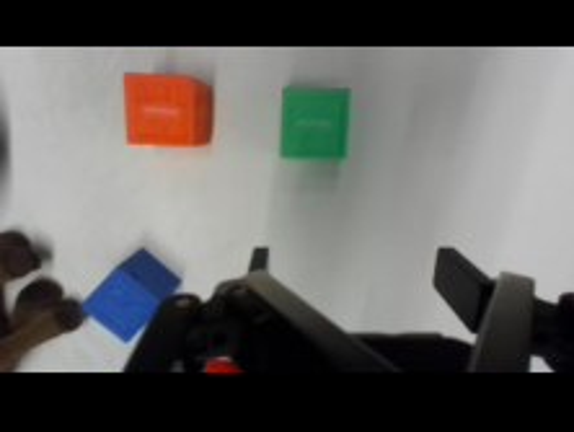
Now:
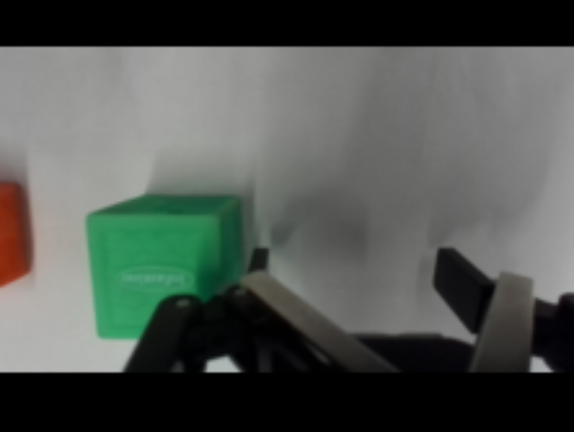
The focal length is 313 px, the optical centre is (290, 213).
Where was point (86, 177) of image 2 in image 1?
[249, 83]
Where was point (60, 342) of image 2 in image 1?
[224, 189]
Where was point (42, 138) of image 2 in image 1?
[225, 58]
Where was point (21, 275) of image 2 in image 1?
[207, 143]
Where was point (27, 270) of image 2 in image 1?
[207, 141]
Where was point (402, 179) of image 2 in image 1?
[434, 88]
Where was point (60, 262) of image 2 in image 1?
[229, 137]
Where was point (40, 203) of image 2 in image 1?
[220, 99]
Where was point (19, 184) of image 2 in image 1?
[209, 87]
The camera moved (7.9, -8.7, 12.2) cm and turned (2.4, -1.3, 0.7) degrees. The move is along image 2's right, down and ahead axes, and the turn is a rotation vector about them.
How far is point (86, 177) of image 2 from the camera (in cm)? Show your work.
In image 1: (249, 83)
Lens distortion: small
Corrected for the turn = (249, 83) rotated by (-2.4, 1.3, -0.7) degrees = (255, 99)
Parallax in x = 255 - 86 = 169 px
Pixels from centre = 255 - 290 = -35 px
Depth = (focal length * move right - pixels from centre * move ahead) / parallax = (313 * 7.9 - (-35) * 12.2) / 169 = (2472.7 - (-427)) / 169 = 2899.7 / 169 = 17.2 cm
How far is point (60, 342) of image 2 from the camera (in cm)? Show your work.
In image 1: (224, 189)
Lens distortion: small
Corrected for the turn = (224, 189) rotated by (-2.4, 1.3, -0.7) degrees = (231, 203)
Parallax in x = 231 - 60 = 171 px
Pixels from centre = 231 - 290 = -59 px
Depth = (focal length * move right - pixels from centre * move ahead) / parallax = (313 * 7.9 - (-59) * 12.2) / 171 = (2472.7 - (-719.8)) / 171 = 3192.5 / 171 = 18.7 cm
